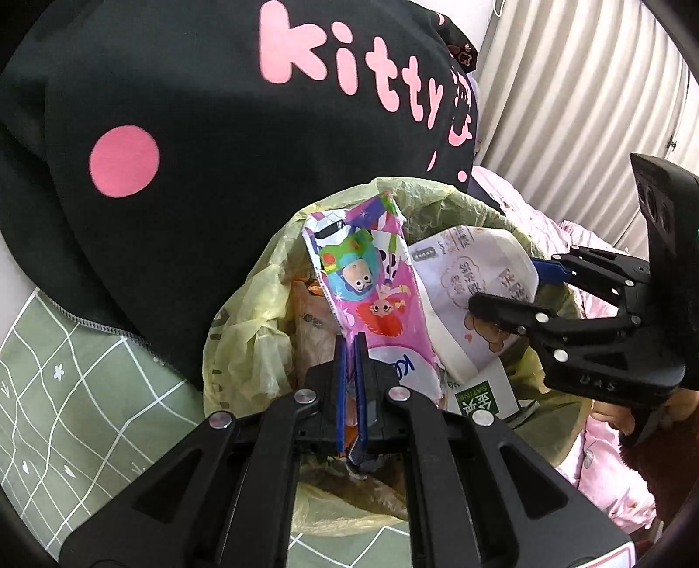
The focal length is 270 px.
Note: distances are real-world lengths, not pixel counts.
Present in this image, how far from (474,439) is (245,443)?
6.5 centimetres

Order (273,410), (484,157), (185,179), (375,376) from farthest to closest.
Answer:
(484,157) > (185,179) > (375,376) > (273,410)

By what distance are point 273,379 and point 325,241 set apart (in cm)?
7.4

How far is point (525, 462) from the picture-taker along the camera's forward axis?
0.152 ft

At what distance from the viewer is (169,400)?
138 mm

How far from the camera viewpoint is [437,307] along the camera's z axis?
0.512ft

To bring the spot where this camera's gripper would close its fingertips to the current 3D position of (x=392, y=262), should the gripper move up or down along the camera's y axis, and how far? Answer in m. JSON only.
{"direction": "up", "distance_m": 0.044}

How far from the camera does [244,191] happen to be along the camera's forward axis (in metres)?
0.14

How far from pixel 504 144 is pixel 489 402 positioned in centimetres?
194.5

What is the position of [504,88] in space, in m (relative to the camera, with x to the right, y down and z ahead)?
(1.049, -1.303, 1.214)

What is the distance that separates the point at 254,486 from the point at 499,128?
2.05 meters

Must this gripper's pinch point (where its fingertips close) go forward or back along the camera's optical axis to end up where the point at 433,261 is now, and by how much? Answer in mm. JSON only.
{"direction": "forward", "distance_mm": 30}

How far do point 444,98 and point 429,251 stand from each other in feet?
0.90

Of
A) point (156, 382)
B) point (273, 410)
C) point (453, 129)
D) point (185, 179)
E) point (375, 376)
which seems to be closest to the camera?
point (273, 410)

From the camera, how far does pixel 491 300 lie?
0.441ft

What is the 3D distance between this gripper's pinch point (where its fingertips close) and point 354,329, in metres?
0.01

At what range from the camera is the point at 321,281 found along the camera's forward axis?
0.418 feet

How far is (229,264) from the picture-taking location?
0.15 metres

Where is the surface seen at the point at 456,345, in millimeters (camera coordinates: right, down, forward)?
(65, 39, 150)

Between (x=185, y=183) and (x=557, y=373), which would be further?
(x=185, y=183)

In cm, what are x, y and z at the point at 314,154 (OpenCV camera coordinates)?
(-2.2, -8.3, 16.1)

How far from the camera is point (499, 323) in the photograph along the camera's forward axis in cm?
12.7

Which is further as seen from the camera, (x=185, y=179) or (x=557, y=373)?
(x=185, y=179)

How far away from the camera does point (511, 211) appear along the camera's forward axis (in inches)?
35.49

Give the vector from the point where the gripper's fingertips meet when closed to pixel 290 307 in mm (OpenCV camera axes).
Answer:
(-29, -22, 2)

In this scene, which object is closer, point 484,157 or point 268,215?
point 268,215

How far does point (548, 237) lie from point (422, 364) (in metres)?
1.27
